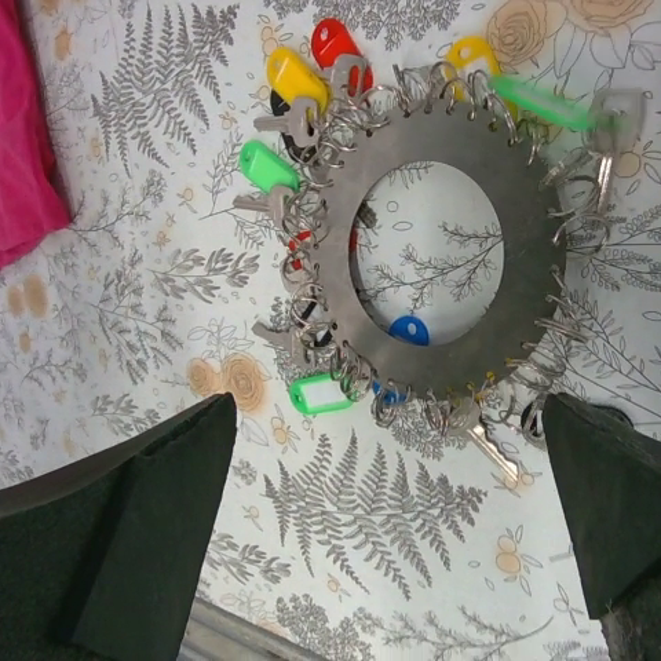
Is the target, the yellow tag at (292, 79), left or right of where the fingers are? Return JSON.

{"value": "left"}

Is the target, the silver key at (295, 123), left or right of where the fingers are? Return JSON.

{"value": "left"}

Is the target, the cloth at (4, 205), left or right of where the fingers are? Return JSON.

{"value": "left"}

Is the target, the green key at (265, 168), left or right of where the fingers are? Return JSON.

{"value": "left"}

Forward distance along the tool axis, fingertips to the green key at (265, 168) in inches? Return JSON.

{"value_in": 7.4}

